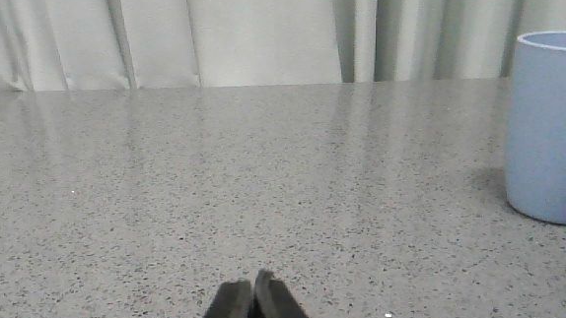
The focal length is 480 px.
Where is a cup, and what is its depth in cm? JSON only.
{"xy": [537, 126], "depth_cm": 27.7}
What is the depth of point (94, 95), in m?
0.649
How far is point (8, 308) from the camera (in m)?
0.243
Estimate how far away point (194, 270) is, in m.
0.266
